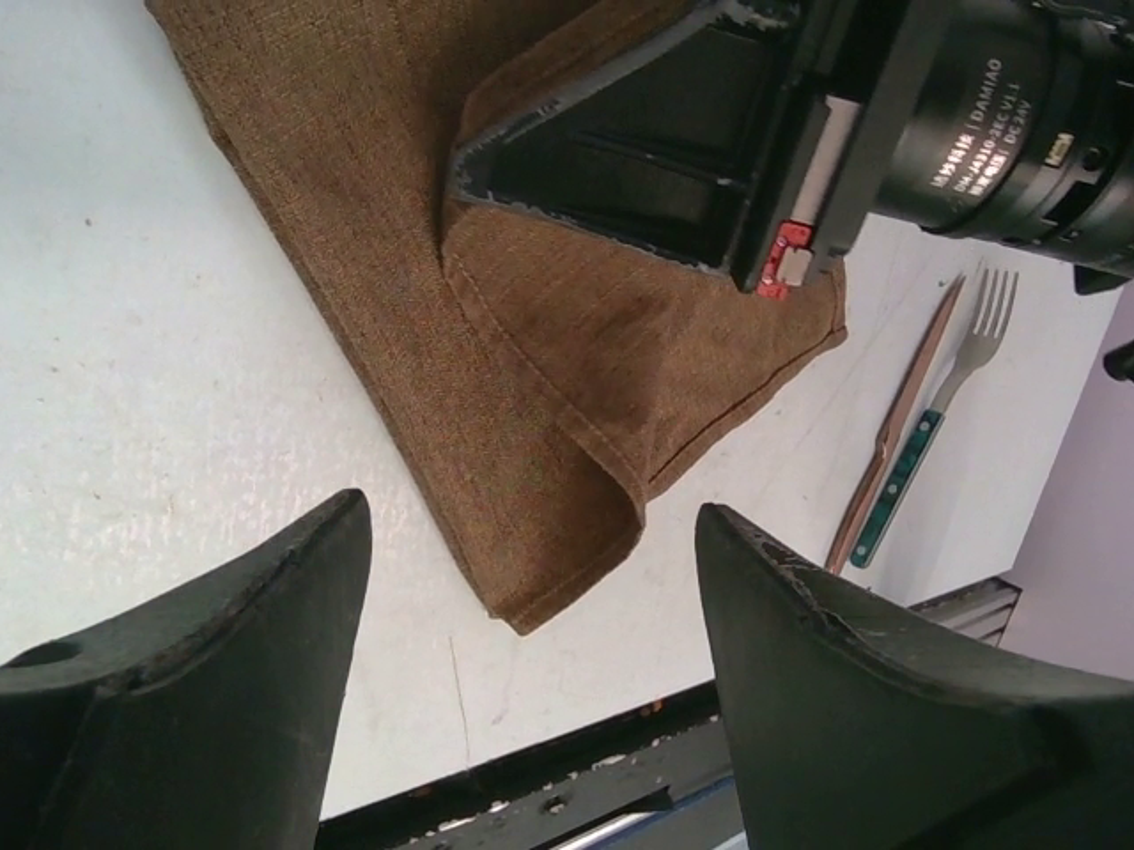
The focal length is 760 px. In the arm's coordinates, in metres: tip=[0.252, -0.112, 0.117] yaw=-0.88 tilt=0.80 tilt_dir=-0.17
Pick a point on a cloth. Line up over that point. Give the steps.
Cloth: pixel (564, 362)
Spot straight below the gripper: (308, 377)
Error right in the image ≈ 0.094 m
Error up in the image ≈ -0.013 m
Image right, in the arm's axes = (cos(yaw), sin(yaw)) = (cos(-0.88), sin(-0.88)) = (0.637, -0.771)
Image up, in the arm's axes = (-sin(yaw), cos(yaw)) = (0.771, 0.637)
Move = error right × image right + error up × image up = 0.094 × (0.637, -0.771) + (-0.013) × (0.771, 0.637) = (0.050, -0.081) m
Goal = tip + move = (0.252, -0.112) + (0.050, -0.081) = (0.302, -0.193) m
Distance to move = √(0.050² + (-0.081)²) = 0.095 m
Lined up to begin with (within 0.02 m)? 0.095 ≥ 0.02, so no
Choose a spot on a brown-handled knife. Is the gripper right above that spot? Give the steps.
Brown-handled knife: pixel (892, 429)
Spot straight below the gripper: (308, 377)
Error right in the image ≈ 0.370 m
Error up in the image ≈ -0.114 m
Image right, in the arm's axes = (cos(yaw), sin(yaw)) = (cos(-0.88), sin(-0.88)) = (0.637, -0.771)
Image up, in the arm's axes = (-sin(yaw), cos(yaw)) = (0.771, 0.637)
Move = error right × image right + error up × image up = 0.370 × (0.637, -0.771) + (-0.114) × (0.771, 0.637) = (0.148, -0.358) m
Goal = tip + move = (0.252, -0.112) + (0.148, -0.358) = (0.400, -0.470) m
Distance to move = √(0.148² + (-0.358)²) = 0.387 m
Lined up (within 0.02 m)? 0.387 ≥ 0.02, so no
